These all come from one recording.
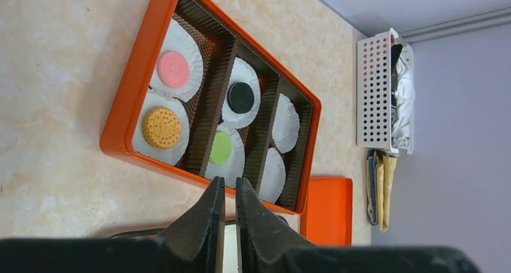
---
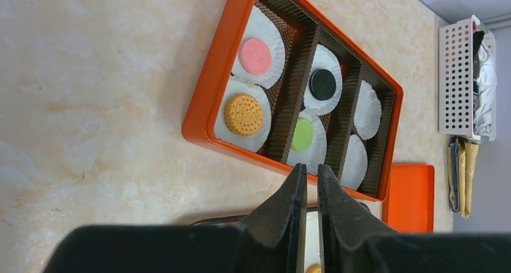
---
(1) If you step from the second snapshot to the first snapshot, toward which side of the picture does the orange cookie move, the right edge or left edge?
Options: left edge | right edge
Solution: left edge
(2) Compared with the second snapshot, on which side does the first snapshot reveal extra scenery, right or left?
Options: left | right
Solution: right
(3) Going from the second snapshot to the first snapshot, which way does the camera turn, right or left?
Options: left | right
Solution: right
